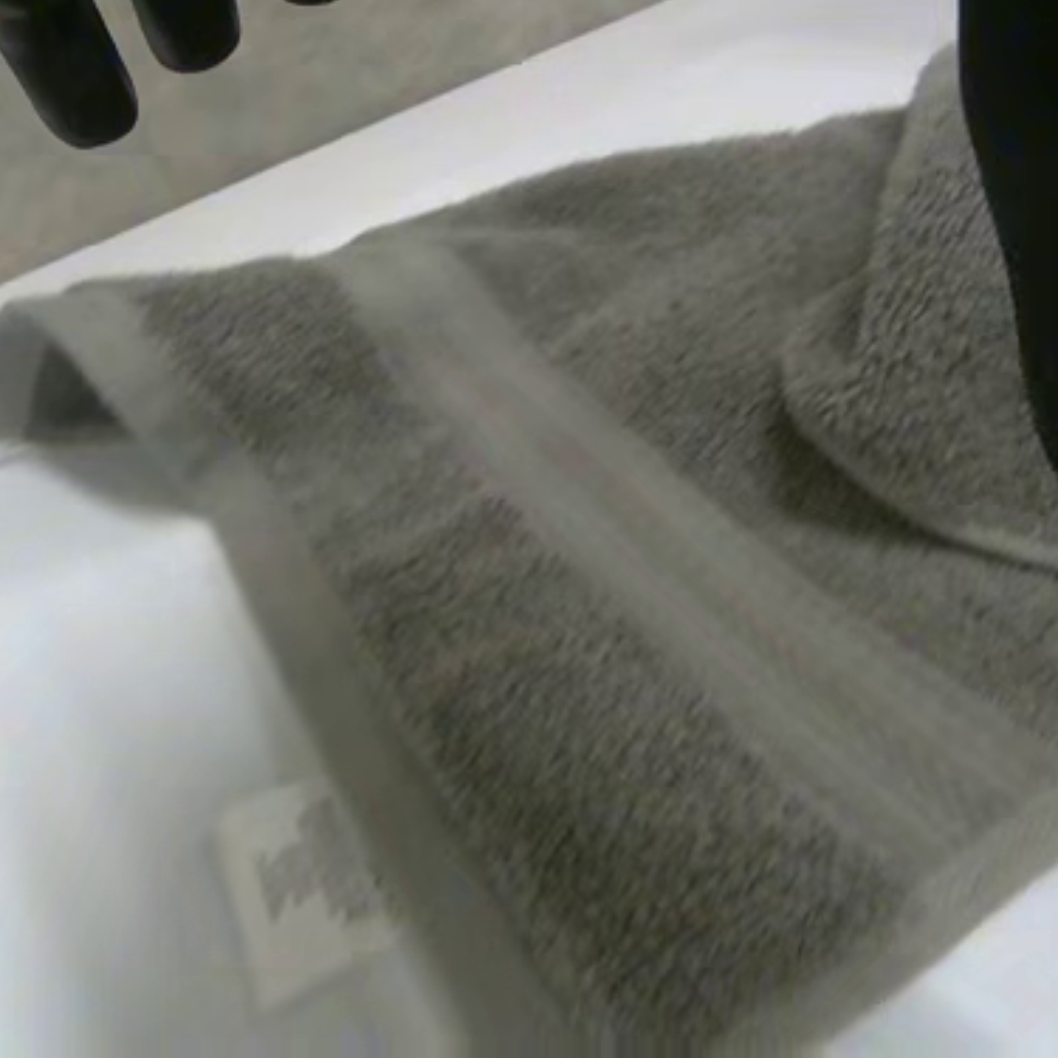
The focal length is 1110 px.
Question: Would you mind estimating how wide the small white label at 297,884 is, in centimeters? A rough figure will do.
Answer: 3 cm.

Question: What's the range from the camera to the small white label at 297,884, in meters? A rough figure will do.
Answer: 0.21 m.

